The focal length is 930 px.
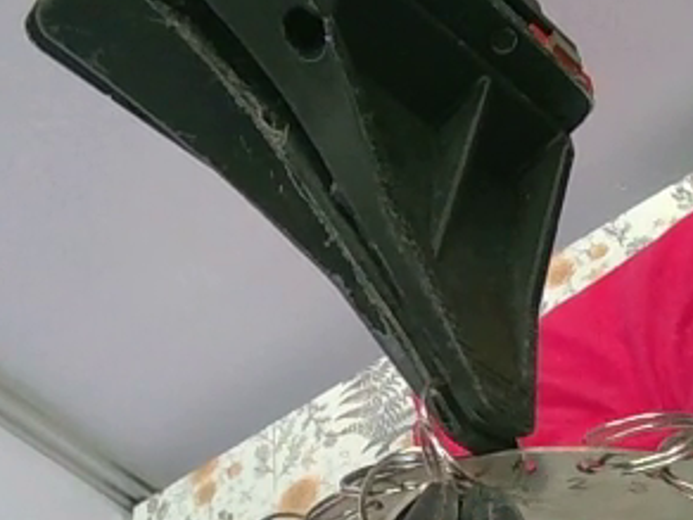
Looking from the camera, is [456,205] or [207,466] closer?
[456,205]

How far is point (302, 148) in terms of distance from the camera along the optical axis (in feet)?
0.574

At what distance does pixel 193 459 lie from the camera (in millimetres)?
1016

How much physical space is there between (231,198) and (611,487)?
705mm

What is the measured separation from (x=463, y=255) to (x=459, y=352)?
2.5cm

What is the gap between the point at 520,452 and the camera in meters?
0.154

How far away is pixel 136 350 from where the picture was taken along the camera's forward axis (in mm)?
932

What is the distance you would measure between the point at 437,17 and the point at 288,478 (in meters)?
0.698

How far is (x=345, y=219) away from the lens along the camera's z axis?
170mm

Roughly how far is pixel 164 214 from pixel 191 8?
26.78 inches

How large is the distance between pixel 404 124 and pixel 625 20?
629mm

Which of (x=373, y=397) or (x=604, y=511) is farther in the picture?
(x=373, y=397)

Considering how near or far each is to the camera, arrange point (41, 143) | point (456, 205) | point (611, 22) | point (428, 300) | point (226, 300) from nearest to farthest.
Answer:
1. point (428, 300)
2. point (456, 205)
3. point (611, 22)
4. point (41, 143)
5. point (226, 300)

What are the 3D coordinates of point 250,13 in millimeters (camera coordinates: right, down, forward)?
(-16, -43, 173)

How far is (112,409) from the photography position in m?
0.975

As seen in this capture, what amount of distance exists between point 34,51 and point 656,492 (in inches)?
27.83

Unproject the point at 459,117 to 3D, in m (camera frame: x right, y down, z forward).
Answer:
(0.024, -0.029, 0.195)

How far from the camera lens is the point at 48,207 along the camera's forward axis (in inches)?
33.37

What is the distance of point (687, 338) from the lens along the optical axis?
0.615 meters

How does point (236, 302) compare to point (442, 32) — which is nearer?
point (442, 32)

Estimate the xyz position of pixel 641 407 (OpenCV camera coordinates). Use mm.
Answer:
(199, 98, 600)

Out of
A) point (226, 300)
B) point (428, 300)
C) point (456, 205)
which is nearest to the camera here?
point (428, 300)

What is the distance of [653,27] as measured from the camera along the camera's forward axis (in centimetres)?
75.9
